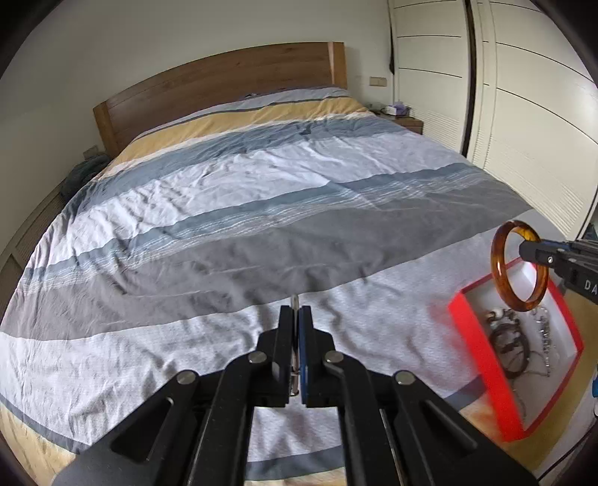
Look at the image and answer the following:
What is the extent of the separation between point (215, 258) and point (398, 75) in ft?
6.603

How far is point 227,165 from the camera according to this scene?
629 mm

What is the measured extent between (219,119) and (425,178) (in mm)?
1021

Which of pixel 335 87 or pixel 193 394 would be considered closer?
pixel 193 394

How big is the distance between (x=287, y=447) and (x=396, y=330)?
0.168 m

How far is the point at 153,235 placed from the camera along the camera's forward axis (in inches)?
16.07

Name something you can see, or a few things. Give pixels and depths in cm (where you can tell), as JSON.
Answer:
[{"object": "thin silver wire bangle", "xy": [295, 299]}, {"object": "wooden headboard", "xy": [224, 82], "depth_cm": 115.6}, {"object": "red box", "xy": [472, 337], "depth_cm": 18.0}, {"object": "amber bangle", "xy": [499, 269]}]

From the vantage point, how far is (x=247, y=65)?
43.95 inches

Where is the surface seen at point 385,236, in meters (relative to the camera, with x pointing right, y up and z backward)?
(0.137, 0.023, -0.332)

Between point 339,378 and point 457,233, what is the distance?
359 millimetres

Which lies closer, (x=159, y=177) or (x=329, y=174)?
(x=329, y=174)

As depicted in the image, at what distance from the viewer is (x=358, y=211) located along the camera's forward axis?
38.7 cm

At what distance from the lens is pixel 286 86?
1.275 meters

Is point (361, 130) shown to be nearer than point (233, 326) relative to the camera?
No

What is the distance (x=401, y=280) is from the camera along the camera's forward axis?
0.270 meters

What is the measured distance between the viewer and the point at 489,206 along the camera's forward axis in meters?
0.369

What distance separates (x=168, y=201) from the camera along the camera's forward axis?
20.19 inches

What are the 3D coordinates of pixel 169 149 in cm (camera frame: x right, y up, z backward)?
(-60.5, 49.0, -90.3)
